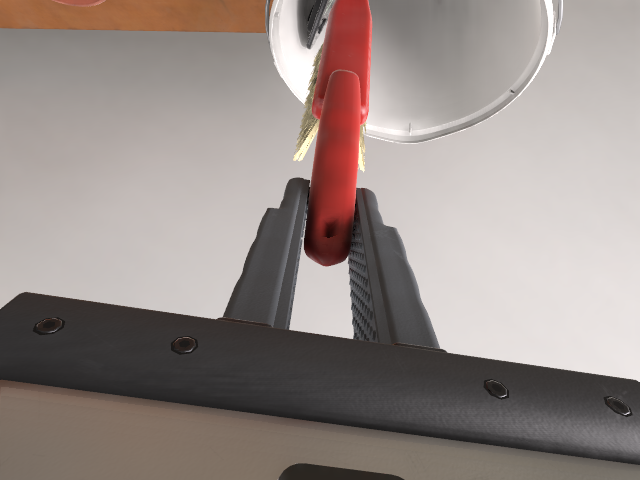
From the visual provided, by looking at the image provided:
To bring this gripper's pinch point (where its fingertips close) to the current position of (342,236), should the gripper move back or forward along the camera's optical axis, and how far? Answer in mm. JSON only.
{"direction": "back", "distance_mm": 44}

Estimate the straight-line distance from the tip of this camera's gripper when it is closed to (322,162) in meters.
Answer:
0.026

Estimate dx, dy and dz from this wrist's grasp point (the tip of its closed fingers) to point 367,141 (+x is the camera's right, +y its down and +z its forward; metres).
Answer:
(0.095, -0.187, 0.612)

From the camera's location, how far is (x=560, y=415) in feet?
0.231

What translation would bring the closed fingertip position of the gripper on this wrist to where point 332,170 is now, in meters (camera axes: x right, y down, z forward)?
(0.001, -0.014, -0.021)

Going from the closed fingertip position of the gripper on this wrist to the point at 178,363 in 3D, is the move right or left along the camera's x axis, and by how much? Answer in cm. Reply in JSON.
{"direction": "left", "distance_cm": 2.9}

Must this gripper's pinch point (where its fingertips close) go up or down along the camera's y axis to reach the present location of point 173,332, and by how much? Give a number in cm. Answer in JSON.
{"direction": "down", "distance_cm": 3.6}

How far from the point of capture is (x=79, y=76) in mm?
994

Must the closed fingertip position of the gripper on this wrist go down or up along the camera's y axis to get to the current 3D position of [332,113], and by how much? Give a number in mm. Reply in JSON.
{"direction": "up", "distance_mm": 51}

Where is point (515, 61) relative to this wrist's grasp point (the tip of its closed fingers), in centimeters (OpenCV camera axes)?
(21.0, -17.7, 22.4)

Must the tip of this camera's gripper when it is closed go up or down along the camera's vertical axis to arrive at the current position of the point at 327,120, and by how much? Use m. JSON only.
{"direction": "up", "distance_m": 0.046}

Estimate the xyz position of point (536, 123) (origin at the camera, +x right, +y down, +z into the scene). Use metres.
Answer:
(0.433, -0.233, 0.784)

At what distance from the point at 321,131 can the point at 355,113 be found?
25 millimetres

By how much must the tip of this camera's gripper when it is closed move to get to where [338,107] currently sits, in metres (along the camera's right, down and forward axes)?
(0.006, -0.055, 0.012)

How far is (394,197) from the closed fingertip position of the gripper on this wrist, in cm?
58.1

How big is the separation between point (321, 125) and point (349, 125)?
0.60 inches

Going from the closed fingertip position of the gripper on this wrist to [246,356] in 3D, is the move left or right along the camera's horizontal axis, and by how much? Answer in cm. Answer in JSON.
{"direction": "left", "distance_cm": 1.8}

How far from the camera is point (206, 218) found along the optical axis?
80.4cm

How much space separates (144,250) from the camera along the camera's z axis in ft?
2.613

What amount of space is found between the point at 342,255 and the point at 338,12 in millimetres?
237
